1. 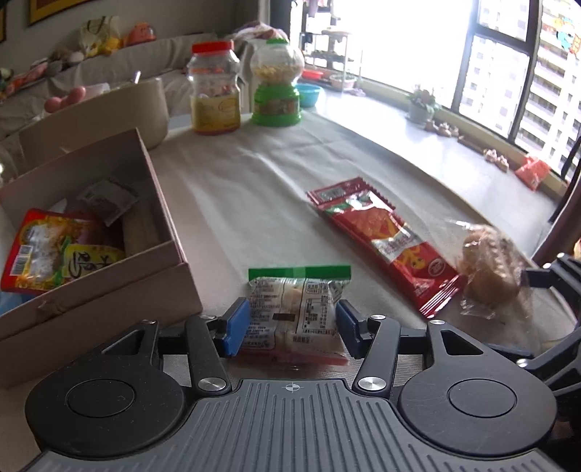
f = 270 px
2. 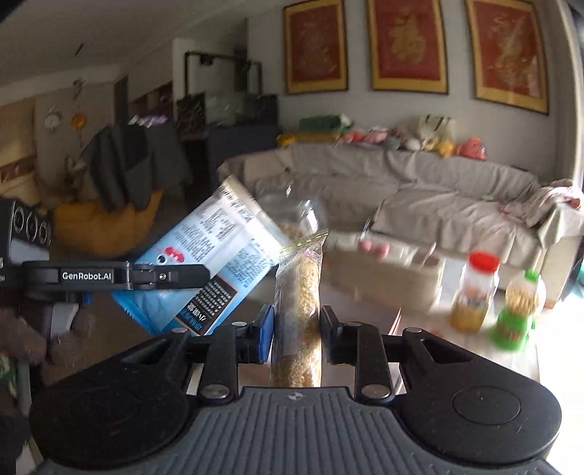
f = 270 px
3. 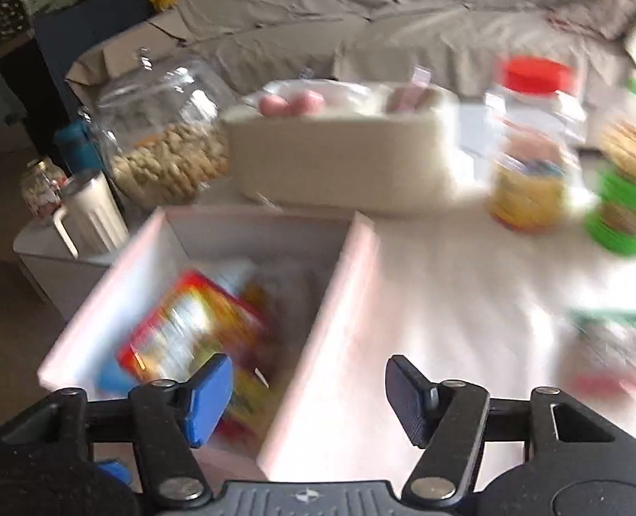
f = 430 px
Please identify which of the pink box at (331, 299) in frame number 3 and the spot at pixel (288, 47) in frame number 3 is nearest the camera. It's the pink box at (331, 299) in frame number 3.
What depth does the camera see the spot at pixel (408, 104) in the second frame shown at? Around 194.2 cm.
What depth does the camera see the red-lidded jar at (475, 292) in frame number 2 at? It's roughly 42.5 cm from the lens.
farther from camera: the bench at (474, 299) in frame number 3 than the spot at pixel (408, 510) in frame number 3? Yes.
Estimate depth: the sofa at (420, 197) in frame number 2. The camera is 164.5 cm from the sofa at (420, 197) in frame number 2.
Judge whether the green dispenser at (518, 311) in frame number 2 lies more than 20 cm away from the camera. Yes.
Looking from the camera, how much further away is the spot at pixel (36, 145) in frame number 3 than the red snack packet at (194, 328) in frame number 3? The spot at pixel (36, 145) in frame number 3 is 163.7 cm farther back.
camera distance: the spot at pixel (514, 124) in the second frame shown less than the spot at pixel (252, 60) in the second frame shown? Yes.
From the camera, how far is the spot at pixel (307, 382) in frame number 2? It's roughly 10.5 cm from the lens.
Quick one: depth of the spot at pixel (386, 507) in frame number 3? It's about 5.0 cm away.
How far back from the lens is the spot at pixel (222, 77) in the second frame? 275.4 cm from the camera.
